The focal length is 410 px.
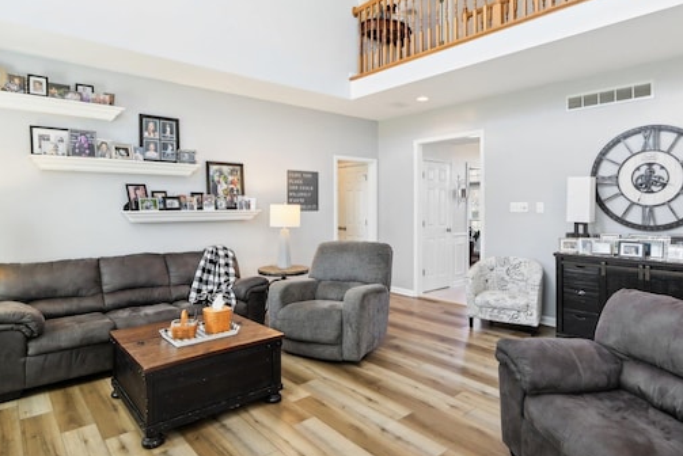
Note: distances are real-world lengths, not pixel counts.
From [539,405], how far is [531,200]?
130 inches

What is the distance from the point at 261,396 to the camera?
2803 millimetres

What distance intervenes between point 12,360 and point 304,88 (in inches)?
139

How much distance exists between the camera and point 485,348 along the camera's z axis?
390 cm

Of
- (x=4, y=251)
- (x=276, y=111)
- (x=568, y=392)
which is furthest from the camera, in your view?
(x=276, y=111)

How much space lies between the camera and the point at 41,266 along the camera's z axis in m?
3.55

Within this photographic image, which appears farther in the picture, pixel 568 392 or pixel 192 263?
pixel 192 263

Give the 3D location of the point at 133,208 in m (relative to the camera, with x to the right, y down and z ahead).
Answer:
(-2.09, -0.20, 4.15)

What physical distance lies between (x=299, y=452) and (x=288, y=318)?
1.47 m

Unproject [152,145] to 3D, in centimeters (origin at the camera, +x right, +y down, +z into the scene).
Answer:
(-197, -86, 427)

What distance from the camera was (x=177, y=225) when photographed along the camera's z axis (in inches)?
178

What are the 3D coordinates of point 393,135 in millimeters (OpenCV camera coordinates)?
(794, -1434, 6232)

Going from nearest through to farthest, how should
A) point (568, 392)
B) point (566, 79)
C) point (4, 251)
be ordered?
point (568, 392)
point (4, 251)
point (566, 79)

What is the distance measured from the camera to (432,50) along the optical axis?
407 cm

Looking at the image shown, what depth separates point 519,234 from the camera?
484 centimetres

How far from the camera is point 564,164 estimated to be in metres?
4.43

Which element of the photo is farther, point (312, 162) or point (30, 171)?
point (312, 162)

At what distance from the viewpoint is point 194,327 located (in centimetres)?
273

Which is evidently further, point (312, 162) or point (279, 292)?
point (312, 162)

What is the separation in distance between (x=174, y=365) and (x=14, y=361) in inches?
54.7

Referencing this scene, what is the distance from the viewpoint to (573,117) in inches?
170

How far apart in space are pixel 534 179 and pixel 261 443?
12.9 ft

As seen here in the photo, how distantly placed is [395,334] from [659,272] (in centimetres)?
241
